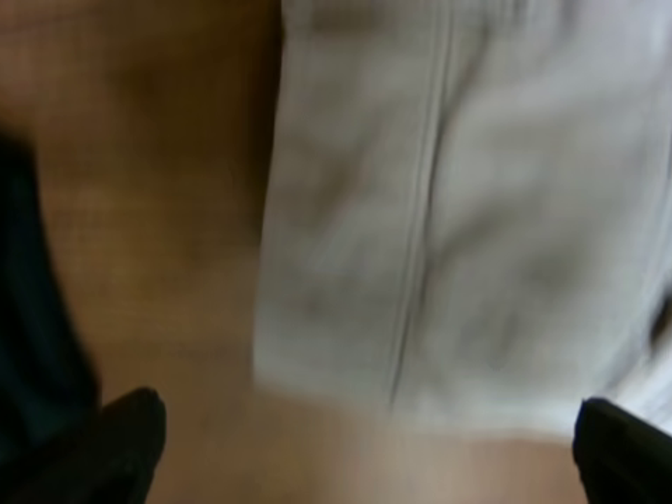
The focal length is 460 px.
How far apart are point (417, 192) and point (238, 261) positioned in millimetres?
82

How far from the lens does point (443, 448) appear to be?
20.8 centimetres

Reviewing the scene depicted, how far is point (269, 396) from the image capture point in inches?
7.88

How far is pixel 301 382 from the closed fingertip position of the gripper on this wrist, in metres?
0.039

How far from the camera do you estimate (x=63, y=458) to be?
69 mm

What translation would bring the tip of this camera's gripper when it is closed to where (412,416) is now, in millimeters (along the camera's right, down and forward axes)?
(15, 14, 37)

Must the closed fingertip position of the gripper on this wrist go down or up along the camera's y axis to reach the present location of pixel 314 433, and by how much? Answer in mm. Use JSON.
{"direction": "down", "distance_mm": 49}

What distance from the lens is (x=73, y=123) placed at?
14.3 centimetres

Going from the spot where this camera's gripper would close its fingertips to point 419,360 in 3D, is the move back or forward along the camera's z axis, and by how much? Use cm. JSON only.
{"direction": "forward", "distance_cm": 2.5}

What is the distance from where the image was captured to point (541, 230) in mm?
103

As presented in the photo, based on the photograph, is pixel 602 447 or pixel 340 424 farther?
pixel 340 424

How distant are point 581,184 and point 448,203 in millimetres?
31

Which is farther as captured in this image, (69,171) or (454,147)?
(69,171)

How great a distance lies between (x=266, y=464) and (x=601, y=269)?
7.34 inches

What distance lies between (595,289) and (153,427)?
105 mm

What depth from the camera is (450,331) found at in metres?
0.115

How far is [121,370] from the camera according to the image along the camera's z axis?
0.200m

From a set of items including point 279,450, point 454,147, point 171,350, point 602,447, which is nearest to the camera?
point 602,447

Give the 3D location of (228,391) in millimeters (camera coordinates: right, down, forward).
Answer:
(-46, 60, 201)

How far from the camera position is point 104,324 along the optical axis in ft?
0.611

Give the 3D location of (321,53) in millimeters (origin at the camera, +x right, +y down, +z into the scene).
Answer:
(-3, -45, 104)

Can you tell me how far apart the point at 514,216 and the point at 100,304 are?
0.155m

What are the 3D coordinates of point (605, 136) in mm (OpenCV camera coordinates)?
(60, -26, 97)

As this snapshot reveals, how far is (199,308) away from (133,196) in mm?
48

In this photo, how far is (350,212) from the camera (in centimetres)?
10.7

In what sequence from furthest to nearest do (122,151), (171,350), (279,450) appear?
1. (279,450)
2. (171,350)
3. (122,151)
